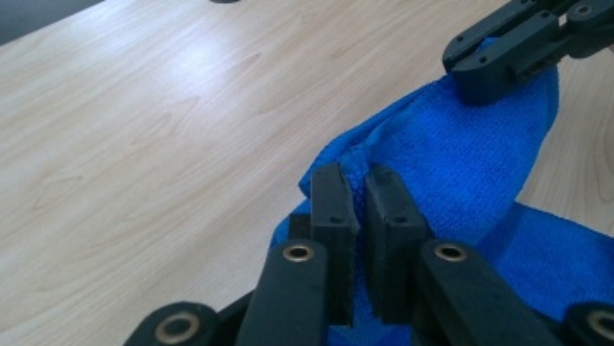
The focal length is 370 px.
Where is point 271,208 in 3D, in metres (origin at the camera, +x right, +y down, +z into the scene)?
(-0.021, 0.021, 0.227)

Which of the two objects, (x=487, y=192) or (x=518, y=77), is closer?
(x=487, y=192)

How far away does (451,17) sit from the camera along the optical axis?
1.196 feet

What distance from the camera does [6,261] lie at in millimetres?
205

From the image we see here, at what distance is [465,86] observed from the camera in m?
0.14

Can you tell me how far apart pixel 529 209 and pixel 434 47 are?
17.9 cm

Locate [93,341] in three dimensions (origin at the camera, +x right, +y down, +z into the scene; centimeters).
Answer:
(-10.3, 8.2, 17.9)

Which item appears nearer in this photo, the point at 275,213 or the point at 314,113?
the point at 275,213

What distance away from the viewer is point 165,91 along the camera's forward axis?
0.29m

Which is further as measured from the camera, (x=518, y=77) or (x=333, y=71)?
(x=333, y=71)

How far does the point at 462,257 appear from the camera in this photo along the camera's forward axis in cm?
6.4

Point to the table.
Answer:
(120, 139)

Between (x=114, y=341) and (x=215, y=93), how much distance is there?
184 millimetres

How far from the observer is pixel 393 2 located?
1.255 feet

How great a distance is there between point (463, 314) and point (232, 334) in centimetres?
3.7

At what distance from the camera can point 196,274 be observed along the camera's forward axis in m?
0.20

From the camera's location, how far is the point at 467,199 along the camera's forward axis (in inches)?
4.51

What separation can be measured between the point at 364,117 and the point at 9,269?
237mm
